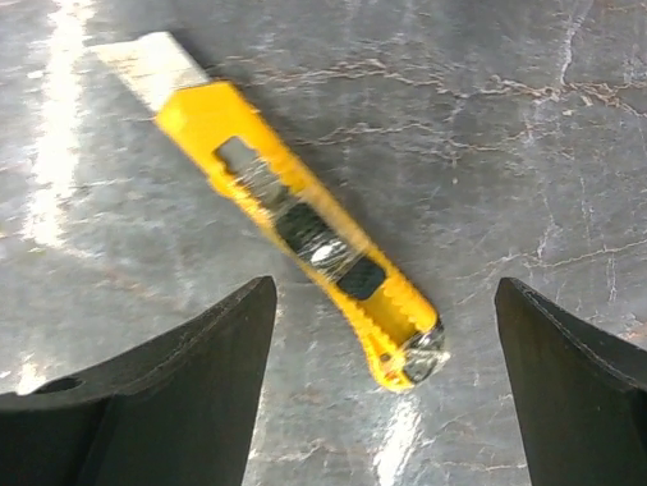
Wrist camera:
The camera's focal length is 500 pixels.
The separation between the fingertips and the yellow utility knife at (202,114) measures 0.071 meters.
